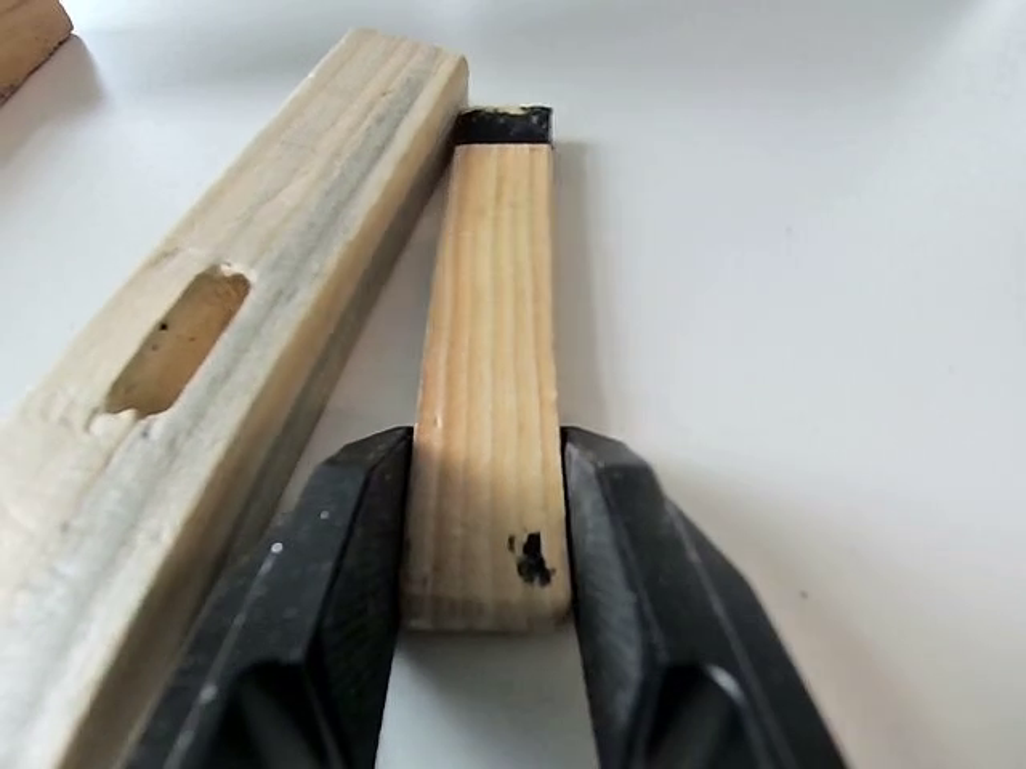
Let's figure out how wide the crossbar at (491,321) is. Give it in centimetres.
2.7
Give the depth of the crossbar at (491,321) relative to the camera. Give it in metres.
0.105
